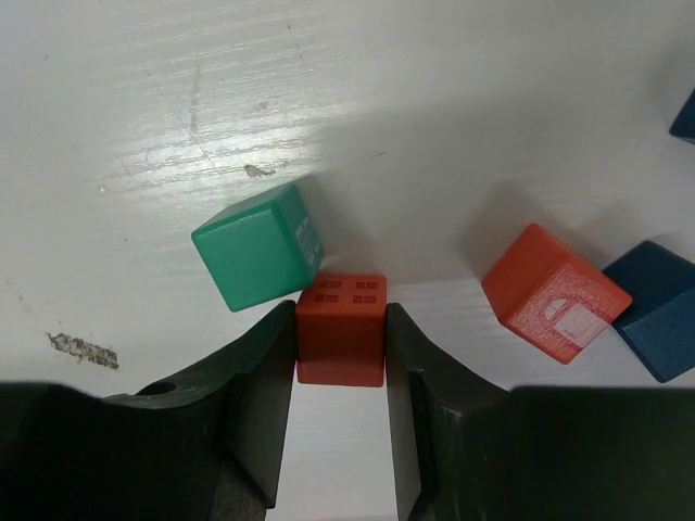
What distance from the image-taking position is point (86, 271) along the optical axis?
0.556 feet

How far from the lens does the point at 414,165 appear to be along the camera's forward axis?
0.146 metres

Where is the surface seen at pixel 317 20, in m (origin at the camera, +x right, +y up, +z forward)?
(-0.012, 0.074, 0.132)

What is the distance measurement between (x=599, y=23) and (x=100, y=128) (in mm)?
167

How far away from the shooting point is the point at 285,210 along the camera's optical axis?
0.131 meters

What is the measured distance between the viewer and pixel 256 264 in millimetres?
131

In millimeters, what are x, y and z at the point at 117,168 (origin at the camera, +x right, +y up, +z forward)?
(-87, 32, 153)

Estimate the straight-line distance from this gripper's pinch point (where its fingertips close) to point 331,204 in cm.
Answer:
3.8

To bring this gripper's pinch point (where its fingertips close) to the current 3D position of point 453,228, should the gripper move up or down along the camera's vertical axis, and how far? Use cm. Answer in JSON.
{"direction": "up", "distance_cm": 2.9}

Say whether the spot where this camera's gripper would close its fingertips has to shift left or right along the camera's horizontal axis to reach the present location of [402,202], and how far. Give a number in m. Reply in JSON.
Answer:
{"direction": "right", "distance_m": 0.022}

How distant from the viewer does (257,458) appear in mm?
87

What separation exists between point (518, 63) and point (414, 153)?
4.2 centimetres

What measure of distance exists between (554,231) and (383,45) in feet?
0.284

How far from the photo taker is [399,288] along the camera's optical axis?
0.163m

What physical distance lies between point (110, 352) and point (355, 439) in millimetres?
114

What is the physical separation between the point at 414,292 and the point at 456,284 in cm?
1.6

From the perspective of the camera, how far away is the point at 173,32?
0.445ft

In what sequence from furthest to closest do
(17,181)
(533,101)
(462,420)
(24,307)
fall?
(24,307)
(17,181)
(533,101)
(462,420)

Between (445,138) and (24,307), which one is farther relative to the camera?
(24,307)

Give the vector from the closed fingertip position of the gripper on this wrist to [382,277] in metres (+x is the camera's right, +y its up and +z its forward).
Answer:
(0.015, 0.012, 0.009)

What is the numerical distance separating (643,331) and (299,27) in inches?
5.62

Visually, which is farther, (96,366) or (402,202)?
(96,366)

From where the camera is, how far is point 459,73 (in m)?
0.135

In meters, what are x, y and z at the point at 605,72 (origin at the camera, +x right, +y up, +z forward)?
(0.078, 0.058, 0.132)

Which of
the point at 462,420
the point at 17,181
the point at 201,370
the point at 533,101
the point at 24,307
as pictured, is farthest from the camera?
the point at 24,307

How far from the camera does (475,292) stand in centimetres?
16.2

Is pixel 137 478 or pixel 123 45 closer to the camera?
pixel 137 478
